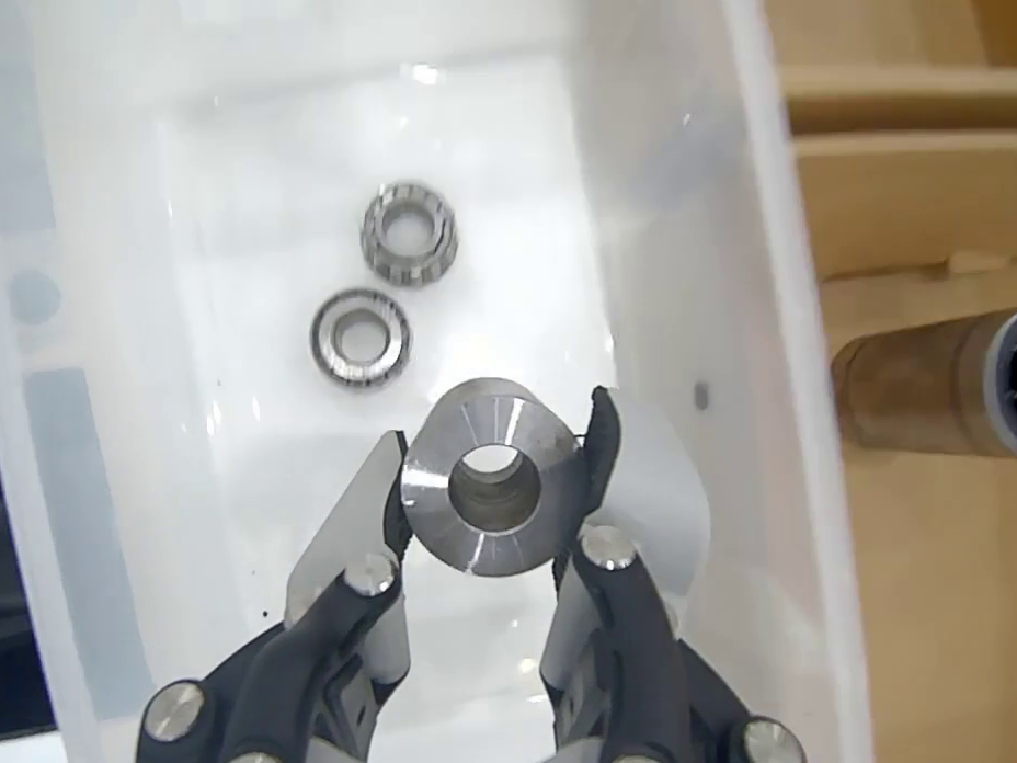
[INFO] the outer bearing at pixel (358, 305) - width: 1.5 inches
